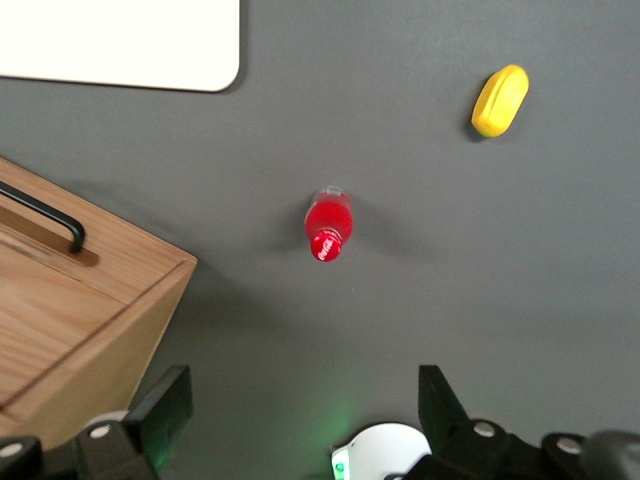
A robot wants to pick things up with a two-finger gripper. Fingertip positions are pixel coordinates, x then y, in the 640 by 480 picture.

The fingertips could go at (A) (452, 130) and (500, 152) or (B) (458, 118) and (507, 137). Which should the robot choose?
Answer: B

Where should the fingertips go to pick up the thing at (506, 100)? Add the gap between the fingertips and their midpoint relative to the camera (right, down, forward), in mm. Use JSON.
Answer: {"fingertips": [[481, 139], [508, 62]], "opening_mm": 90, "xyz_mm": [203, -166, 459]}

